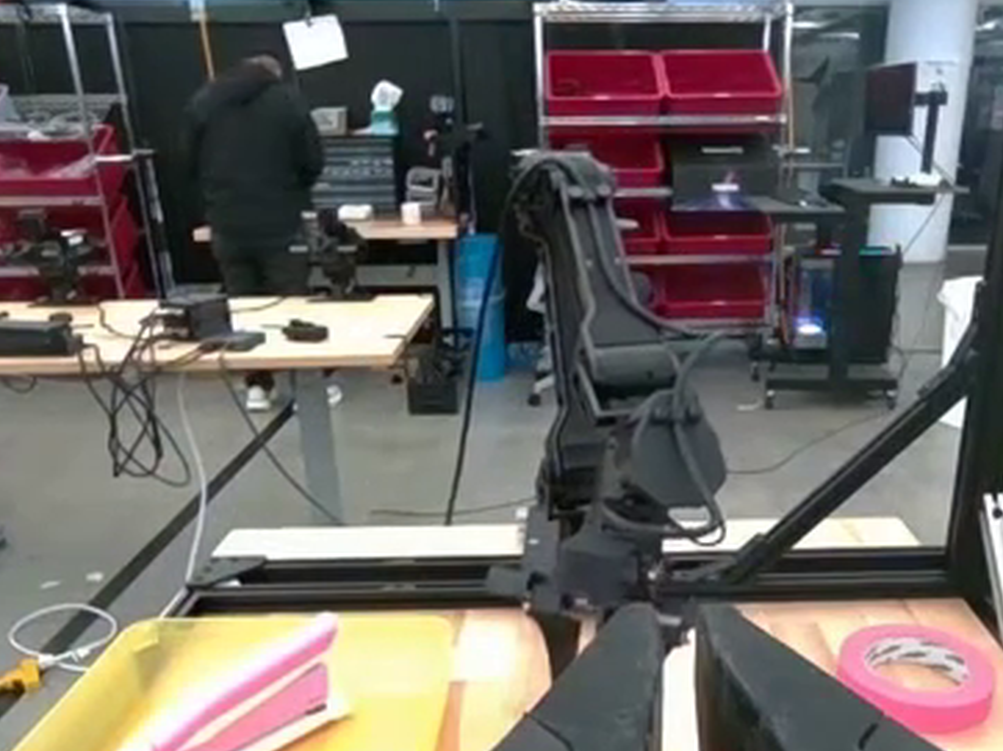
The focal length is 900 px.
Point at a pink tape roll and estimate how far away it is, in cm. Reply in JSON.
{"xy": [935, 710], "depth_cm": 66.3}
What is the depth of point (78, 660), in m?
2.293
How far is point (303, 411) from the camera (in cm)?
249.2
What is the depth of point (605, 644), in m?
0.093
